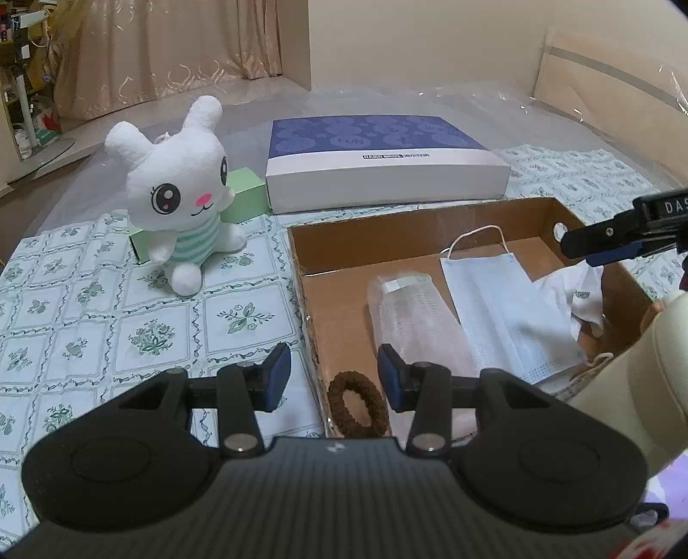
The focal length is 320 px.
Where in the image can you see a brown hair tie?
(357, 401)

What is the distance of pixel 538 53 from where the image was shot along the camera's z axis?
1.132m

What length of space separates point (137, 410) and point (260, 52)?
187.3 centimetres

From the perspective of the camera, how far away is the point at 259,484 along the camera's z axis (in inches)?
1.81

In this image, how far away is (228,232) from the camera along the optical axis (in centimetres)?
35.3

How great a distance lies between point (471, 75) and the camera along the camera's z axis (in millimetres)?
1165

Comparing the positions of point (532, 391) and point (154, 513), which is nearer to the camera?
point (154, 513)

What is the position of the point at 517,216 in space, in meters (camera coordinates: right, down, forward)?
(0.223, -0.069, 0.342)

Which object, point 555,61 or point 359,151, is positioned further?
point 555,61

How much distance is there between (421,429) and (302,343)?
21.7 cm

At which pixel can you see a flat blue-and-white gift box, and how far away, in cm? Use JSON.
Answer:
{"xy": [379, 159], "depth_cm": 41.0}

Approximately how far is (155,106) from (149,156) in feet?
4.643

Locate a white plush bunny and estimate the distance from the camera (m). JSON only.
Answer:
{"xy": [181, 193], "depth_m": 0.256}

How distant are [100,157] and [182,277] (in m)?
0.694

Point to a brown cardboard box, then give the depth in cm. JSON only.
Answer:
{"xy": [422, 220], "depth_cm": 31.6}

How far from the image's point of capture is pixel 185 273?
306 millimetres

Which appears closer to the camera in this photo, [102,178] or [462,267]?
[462,267]

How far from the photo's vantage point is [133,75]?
50.10 inches

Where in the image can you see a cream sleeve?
(636, 357)

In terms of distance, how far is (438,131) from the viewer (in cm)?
51.7

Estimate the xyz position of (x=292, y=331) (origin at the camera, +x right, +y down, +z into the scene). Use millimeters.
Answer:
(-38, 53, 281)

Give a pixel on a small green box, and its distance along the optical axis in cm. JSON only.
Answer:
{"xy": [245, 193], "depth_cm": 39.6}

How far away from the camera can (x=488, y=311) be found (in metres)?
0.281
